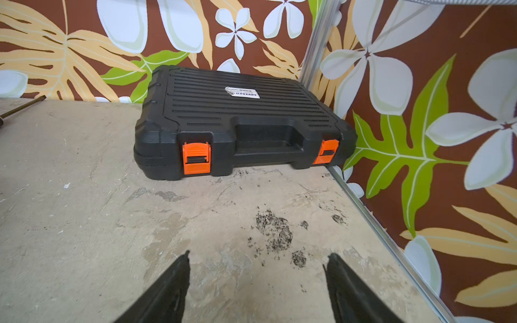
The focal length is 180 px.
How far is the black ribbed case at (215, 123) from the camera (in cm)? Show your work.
Actual size ≈ 35.1 cm
Opposite edges: (136, 123), (347, 123)
Apparent size = 347 − 136 = 211 px
Depth = focal length × actual size / apparent size = 180 × 35.1 / 211 = 29.9 cm
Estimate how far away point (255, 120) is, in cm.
29.5
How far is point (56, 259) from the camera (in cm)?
17.6
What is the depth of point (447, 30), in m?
0.247
